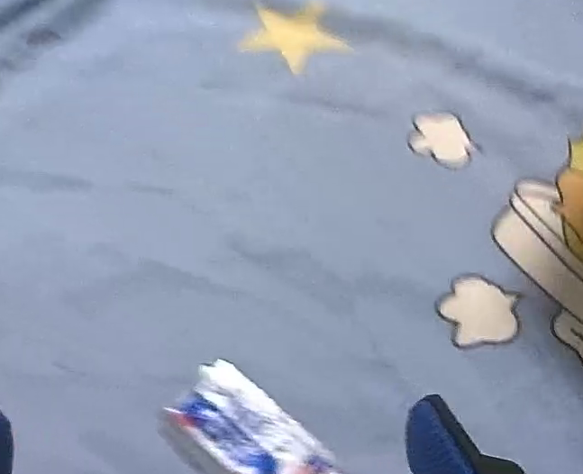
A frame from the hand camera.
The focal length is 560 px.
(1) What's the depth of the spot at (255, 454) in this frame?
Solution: I'd say 0.160m.
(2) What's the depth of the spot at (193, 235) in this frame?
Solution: I'd say 0.207m.
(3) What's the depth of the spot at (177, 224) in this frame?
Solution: I'd say 0.209m.
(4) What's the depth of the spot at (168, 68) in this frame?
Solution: I'd say 0.249m.
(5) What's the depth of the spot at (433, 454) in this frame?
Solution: I'd say 0.102m.
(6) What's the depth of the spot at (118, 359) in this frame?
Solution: I'd say 0.180m.
